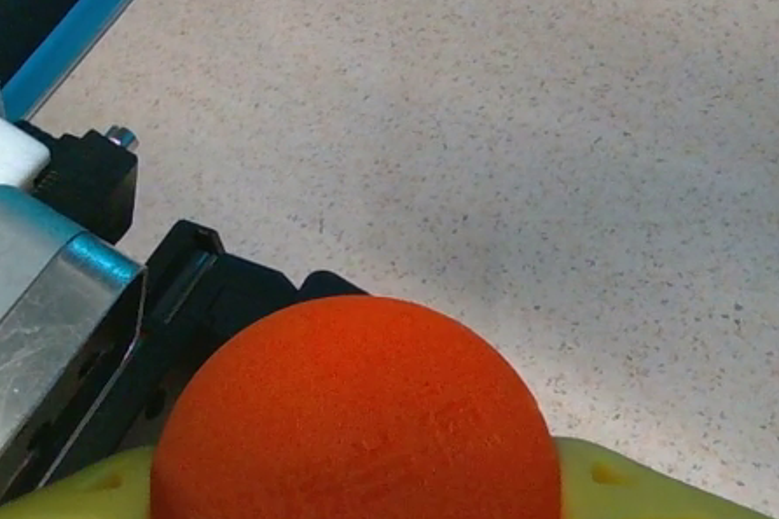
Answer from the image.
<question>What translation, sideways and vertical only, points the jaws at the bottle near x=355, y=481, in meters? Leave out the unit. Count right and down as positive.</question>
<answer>(-0.001, -0.014)</answer>
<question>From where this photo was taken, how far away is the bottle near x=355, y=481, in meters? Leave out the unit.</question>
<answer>0.076</answer>
